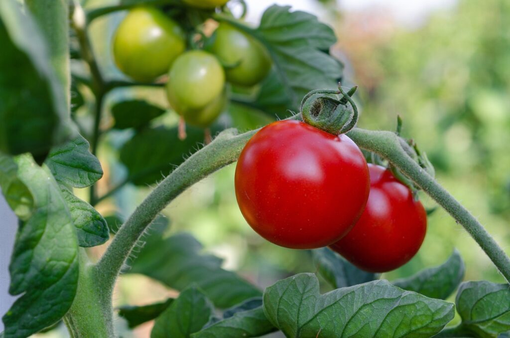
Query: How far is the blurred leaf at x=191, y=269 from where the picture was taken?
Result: Approx. 364mm.
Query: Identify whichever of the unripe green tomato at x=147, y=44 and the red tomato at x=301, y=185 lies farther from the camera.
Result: The unripe green tomato.
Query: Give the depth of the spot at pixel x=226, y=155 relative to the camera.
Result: Approx. 240mm.
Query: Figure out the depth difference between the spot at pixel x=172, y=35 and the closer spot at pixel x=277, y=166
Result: Approx. 98mm.
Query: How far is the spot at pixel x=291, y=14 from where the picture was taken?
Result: Approx. 317mm.
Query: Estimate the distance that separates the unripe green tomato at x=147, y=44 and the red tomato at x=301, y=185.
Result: Approx. 117mm.
